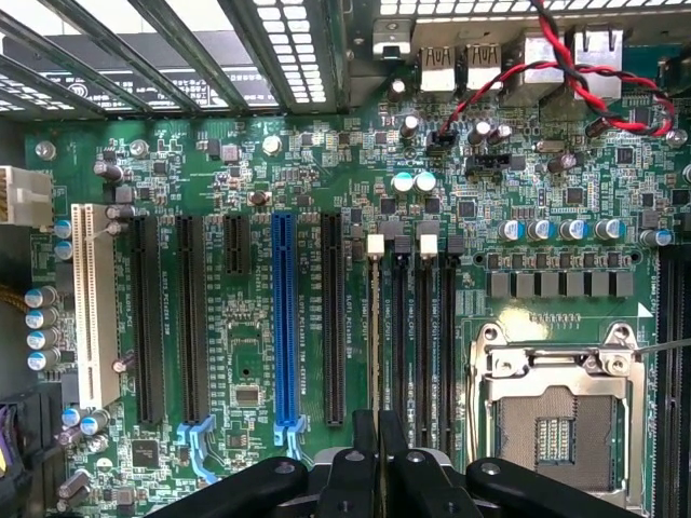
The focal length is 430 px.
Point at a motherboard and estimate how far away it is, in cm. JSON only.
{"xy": [265, 277], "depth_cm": 18.7}
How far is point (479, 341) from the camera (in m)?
0.18
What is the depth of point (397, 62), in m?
0.17
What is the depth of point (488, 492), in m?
0.10
